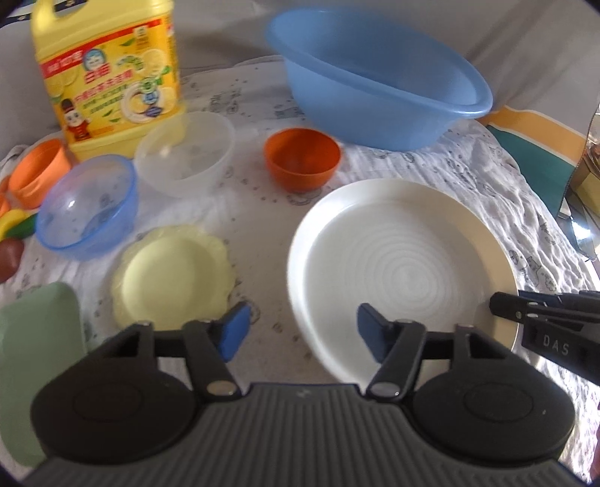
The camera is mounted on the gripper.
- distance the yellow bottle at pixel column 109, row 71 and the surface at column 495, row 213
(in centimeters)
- 41.3 centimetres.
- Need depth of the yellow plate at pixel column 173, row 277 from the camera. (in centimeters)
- 18.8 centimetres.
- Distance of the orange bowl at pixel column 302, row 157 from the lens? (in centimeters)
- 25.3 centimetres.
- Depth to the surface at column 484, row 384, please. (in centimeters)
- 5.3 centimetres.
